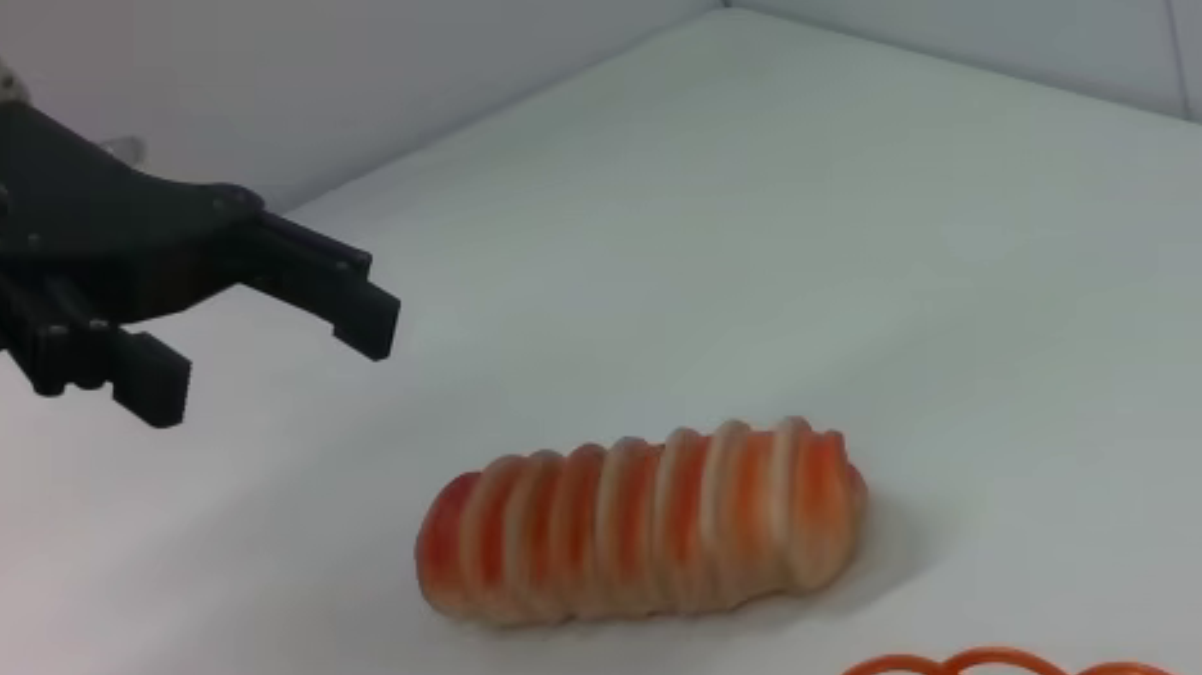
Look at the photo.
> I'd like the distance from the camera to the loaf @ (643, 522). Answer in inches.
I'd estimate 18.0 inches.
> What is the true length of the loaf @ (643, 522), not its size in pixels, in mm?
Best guess, 143 millimeters.
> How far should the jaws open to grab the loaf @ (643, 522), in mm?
I'd estimate 54 millimeters.
